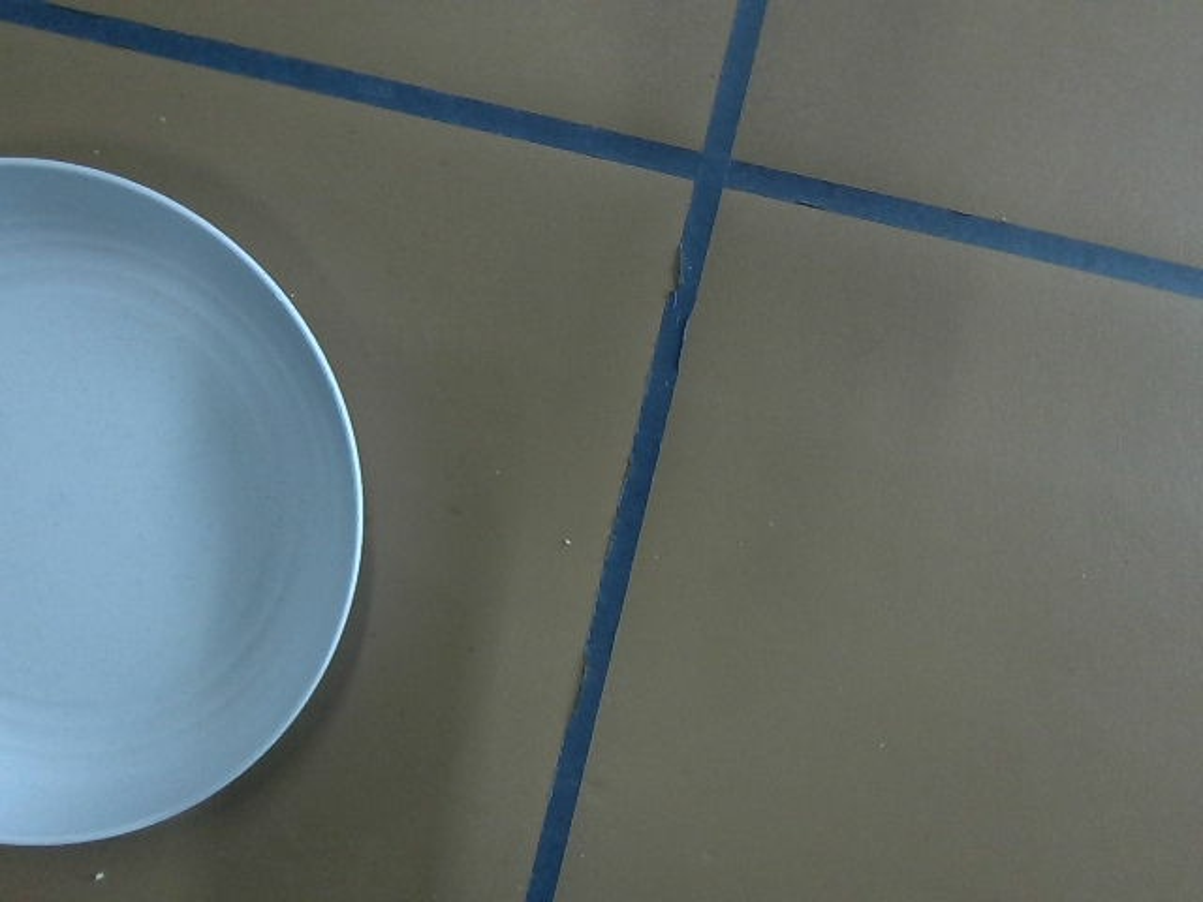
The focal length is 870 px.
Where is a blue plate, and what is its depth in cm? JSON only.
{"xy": [153, 510], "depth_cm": 30.7}
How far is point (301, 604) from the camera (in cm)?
30.2
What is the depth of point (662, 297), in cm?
31.0
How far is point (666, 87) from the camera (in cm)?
30.6
